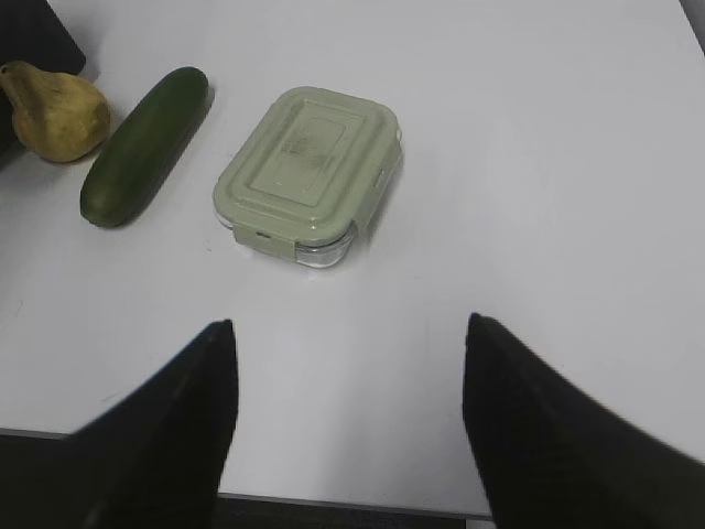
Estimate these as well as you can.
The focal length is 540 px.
- camera distance difference the point at (559, 292) vs the point at (456, 489) (centimeters): 6.9
- sensor-to-point at (162, 333) distance (centimeters): 37.0
- the point at (368, 128) camera depth (centimeters): 39.5
- the point at (195, 304) observed depth (centimeters): 38.4
- the point at (225, 268) distance from the point at (162, 333) (centimeters): 6.3
- deeper object, the point at (603, 461) vs the point at (225, 268): point at (225, 268)
- distance the point at (368, 128) to the point at (603, 461) (centimeters): 34.6
